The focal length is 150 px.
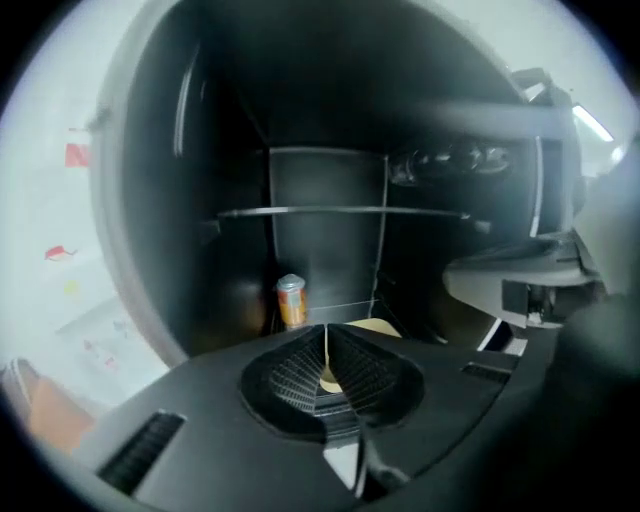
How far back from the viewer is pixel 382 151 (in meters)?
0.305

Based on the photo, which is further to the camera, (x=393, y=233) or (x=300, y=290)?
(x=393, y=233)

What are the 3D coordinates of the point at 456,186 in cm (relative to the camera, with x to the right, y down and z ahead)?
(21.1, -10.4, 17.8)

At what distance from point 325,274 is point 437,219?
0.925ft

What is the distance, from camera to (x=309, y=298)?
405 millimetres

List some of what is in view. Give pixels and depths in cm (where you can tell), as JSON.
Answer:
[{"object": "tan-topped container", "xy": [374, 327]}, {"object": "wire shelf", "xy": [340, 209]}, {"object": "orange can", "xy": [291, 299], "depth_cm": 30.1}]

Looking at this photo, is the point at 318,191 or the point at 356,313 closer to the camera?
the point at 318,191

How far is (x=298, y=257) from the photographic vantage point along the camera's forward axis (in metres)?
0.371

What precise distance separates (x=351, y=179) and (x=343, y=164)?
40 mm

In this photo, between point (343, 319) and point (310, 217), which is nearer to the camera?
point (310, 217)

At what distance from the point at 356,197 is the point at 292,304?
28.4cm

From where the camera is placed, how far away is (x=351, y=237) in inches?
14.82

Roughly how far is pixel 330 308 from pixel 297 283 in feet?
0.552

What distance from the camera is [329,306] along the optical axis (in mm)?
419

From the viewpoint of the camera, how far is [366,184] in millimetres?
339

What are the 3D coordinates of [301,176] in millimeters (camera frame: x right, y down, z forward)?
(-45, -171, 315)

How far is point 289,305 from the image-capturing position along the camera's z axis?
0.304 metres

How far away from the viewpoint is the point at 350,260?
0.393 m
